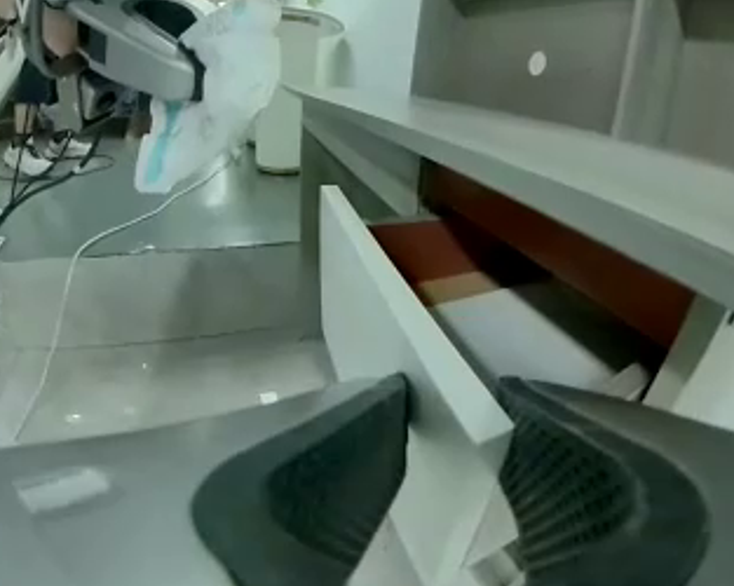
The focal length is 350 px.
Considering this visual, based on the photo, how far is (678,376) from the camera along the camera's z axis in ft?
0.32

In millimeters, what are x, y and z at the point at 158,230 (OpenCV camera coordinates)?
(-634, -160, 1032)

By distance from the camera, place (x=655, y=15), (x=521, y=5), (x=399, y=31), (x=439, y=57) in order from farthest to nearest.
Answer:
1. (x=399, y=31)
2. (x=439, y=57)
3. (x=521, y=5)
4. (x=655, y=15)

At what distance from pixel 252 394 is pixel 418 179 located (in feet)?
2.74

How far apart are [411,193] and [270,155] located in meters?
1.55

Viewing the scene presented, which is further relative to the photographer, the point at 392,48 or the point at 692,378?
the point at 392,48

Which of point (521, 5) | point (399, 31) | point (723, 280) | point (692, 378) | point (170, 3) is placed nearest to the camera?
point (723, 280)

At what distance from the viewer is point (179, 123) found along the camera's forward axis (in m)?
0.17

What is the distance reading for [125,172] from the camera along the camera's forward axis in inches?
60.72

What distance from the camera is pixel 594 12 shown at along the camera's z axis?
0.39 meters

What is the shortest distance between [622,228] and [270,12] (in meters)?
0.18

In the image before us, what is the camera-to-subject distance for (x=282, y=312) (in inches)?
43.93

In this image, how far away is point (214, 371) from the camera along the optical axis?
3.250 ft

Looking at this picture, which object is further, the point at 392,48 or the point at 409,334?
the point at 392,48

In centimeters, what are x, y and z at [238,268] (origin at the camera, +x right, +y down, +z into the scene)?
(-36.1, -6.0, 100.7)

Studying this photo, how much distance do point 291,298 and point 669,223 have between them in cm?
108.1

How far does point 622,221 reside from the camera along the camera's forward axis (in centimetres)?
6.9

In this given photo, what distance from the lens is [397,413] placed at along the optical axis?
0.383 ft

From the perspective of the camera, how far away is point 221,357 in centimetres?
104.1

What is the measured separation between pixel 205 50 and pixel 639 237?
0.20 m

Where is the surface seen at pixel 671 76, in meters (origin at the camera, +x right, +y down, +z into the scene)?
(0.398, -0.273, 0.297)

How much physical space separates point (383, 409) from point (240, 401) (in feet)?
2.95

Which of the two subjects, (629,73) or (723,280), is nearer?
(723,280)
